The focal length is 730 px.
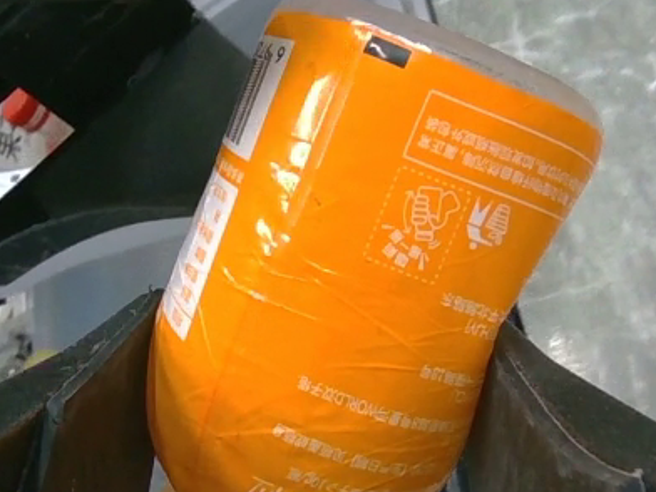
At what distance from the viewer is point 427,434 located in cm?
11.4

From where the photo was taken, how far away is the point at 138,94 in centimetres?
20.0

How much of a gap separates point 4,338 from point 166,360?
0.736m

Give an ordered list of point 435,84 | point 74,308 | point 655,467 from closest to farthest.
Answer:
point 655,467, point 435,84, point 74,308

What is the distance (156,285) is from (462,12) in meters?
0.344

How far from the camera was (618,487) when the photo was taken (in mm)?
57

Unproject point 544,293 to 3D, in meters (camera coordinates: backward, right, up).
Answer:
(-0.440, 0.132, -0.029)

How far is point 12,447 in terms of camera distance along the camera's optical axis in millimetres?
76

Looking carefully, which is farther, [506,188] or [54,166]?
[54,166]

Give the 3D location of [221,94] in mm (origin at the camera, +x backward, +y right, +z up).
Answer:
(-194, -28, 41)

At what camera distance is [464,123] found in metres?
0.098

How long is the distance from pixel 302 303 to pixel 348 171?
2.0 centimetres

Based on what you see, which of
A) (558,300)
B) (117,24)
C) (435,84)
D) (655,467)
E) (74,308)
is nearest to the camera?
(655,467)

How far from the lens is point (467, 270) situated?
106 millimetres

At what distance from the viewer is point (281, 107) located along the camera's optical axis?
106mm

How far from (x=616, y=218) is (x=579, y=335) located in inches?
2.83

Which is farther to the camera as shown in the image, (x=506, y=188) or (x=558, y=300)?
(x=558, y=300)

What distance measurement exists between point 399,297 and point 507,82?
34 millimetres

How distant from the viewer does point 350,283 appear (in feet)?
0.341

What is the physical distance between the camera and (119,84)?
0.663 feet

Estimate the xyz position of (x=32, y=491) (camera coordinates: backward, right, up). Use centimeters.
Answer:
(-8.0, -3.2, -2.6)

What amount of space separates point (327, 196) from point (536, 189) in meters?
0.030
